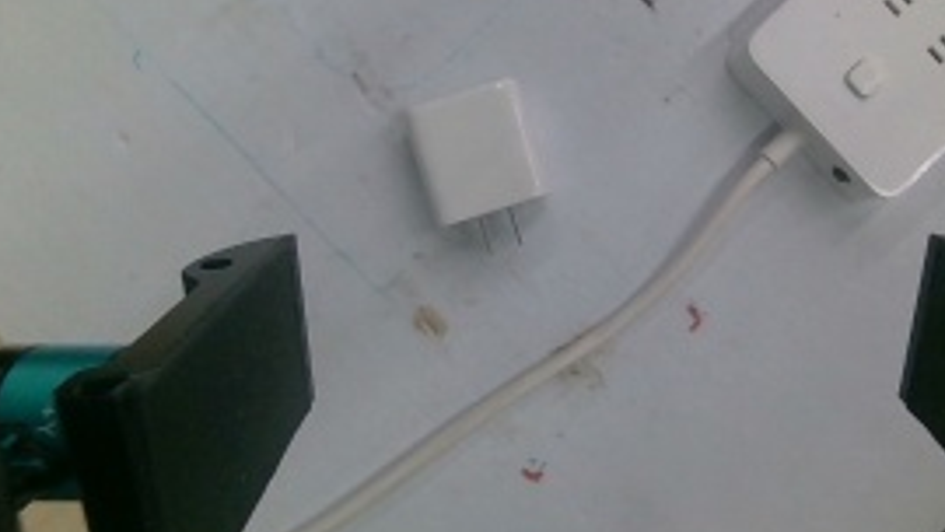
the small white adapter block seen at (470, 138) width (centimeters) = 4.4
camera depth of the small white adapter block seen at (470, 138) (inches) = 11.9
